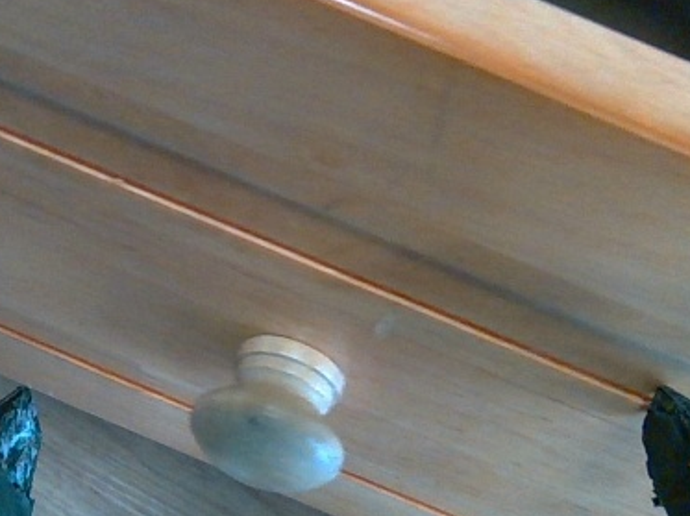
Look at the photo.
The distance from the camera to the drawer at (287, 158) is 7.5 cm.
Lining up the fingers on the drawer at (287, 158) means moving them 0.6 cm left and 3.9 cm up.
